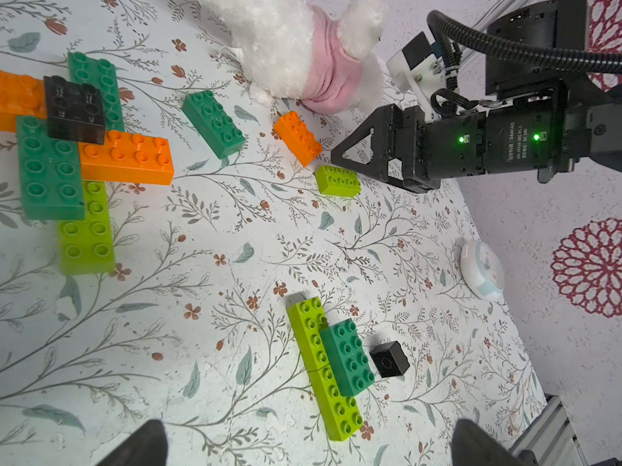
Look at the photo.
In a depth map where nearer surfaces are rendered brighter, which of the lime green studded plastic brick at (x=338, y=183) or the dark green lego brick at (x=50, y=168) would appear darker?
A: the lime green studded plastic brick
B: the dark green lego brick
A
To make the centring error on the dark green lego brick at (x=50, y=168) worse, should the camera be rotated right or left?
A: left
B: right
B
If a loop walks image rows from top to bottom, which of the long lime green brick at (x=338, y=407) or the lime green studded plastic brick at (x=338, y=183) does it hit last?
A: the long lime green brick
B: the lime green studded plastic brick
A
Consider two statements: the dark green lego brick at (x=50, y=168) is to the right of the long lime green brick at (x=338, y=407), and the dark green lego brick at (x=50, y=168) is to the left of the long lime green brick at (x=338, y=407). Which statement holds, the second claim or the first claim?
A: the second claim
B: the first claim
A
